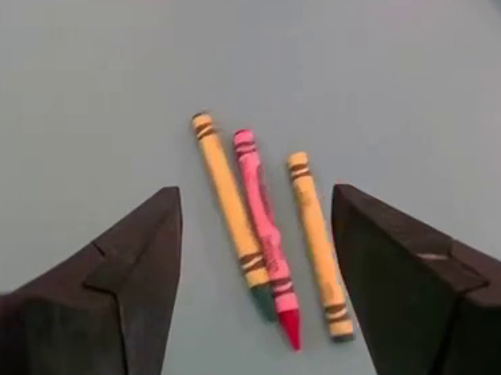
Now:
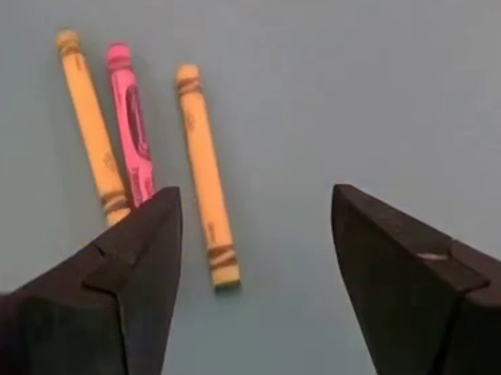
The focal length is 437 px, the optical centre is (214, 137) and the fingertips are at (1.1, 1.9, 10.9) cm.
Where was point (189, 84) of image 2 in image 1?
[301, 168]
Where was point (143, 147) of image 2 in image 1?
[271, 217]
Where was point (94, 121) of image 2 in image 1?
[231, 193]
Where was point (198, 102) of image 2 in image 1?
[309, 184]
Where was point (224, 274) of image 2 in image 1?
[339, 327]
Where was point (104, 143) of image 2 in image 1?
[241, 212]
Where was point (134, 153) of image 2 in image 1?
[266, 223]
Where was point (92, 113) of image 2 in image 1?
[228, 186]
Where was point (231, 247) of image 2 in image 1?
[344, 305]
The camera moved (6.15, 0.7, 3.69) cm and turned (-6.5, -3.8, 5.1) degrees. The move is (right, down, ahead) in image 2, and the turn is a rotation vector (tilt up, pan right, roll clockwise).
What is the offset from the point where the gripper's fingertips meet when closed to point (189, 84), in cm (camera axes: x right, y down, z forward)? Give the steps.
In image 1: (301, 168)
Lens distortion: small
With the camera's turn undone = (301, 168) rotated by (6.5, 3.8, -5.1) degrees = (332, 109)
Disparity in x = 332 − 189 = 143 px
Pixels from centre = 332 − 214 = 118 px
Depth = (focal length × move right − pixels from centre × move ahead) ÷ disparity = (437 × 6.15 − 118 × 3.69) ÷ 143 = (2687.55 − 435.42) ÷ 143 = 2252.13 ÷ 143 = 15.7 cm
Right of the camera = (x − centre x) × depth ÷ focal length = (189 − 214) × 15.7 ÷ 437 = -0.9 cm
Down from the camera = (y − centre y) × depth ÷ focal length = (84 − 137) × 15.7 ÷ 437 = -1.9 cm
From the fingertips = (right, down, depth) − fingertips = (-0.9, -1.9, 15.7) − (1.1, 1.9, 10.9) = (-2.0, -3.8, 4.8) cm
Between the fingers? no
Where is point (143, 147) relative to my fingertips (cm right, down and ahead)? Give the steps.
In image 1: (271, 217)
Lens distortion: small
With the camera's turn undone = (271, 217) rotated by (6.5, 3.8, -5.1) degrees = (304, 161)
Disparity in x = 304 − 143 = 161 px
Pixels from centre = 304 − 214 = 90 px
Depth = (focal length × move right − pixels from centre × move ahead) ÷ disparity = (437 × 6.15 − 90 × 3.69) ÷ 161 = (2687.55 − 332.1) ÷ 161 = 2355.45 ÷ 161 = 14.6 cm
Right of the camera = (x − centre x) × depth ÷ focal length = (143 − 214) × 14.6 ÷ 437 = -2.4 cm
Down from the camera = (y − centre y) × depth ÷ focal length = (147 − 137) × 14.6 ÷ 437 = 0.3 cm
From the fingertips = (right, down, depth) − fingertips = (-2.4, 0.3, 14.6) − (1.1, 1.9, 10.9) = (-3.5, -1.6, 3.7) cm
Between the fingers? no
